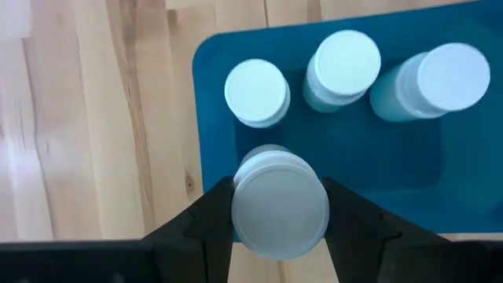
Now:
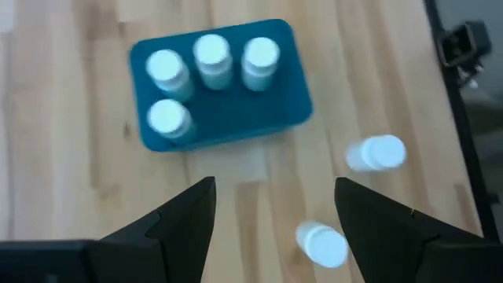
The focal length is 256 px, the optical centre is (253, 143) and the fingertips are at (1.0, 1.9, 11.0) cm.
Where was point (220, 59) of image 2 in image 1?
[363, 89]
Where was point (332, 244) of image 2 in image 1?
out of view
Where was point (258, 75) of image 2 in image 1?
[418, 114]
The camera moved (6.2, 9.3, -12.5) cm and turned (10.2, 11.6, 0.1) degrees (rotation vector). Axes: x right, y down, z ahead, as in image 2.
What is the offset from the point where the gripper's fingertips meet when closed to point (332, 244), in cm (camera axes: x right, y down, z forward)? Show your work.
In image 1: out of view, so can't triangulate
Depth ≈ 27.9 cm
Right of the camera = (x - centre x) · depth / focal length = (332 - 253) · 27.9 / 256 = 8.6 cm
Down from the camera = (y - centre y) · depth / focal length = (244 - 143) · 27.9 / 256 = 11.0 cm
From the fingertips = (right, down, depth) - fingertips = (8.6, 11.0, 27.9) - (1.0, 1.9, 11.0) = (7.6, 9.1, 16.9) cm
If I closed now, would that point be between the fingertips? no
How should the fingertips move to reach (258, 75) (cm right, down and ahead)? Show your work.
In image 1: (418, 114)
Lens distortion: small
Without the rotation = (418, 114) rotated by (-10.2, -11.6, -0.1) degrees = (352, 160)
Parallax in x = 352 - 258 = 94 px
Pixels from centre = 352 - 253 = 99 px
Depth = (focal length · move right - pixels from centre · move ahead) / parallax = (256 · 6.2 - 99 · (-12.5)) / 94 = (1587.2 - (-1237.5)) / 94 = 2824.7 / 94 = 30.0 cm
Right of the camera = (x - centre x) · depth / focal length = (258 - 253) · 30.0 / 256 = 0.6 cm
Down from the camera = (y - centre y) · depth / focal length = (75 - 143) · 30.0 / 256 = -8.0 cm
From the fingertips = (right, down, depth) - fingertips = (0.6, -8.0, 30.0) - (1.0, 1.9, 11.0) = (-0.4, -9.9, 19.0) cm
If I closed now, would that point be between the fingertips? no
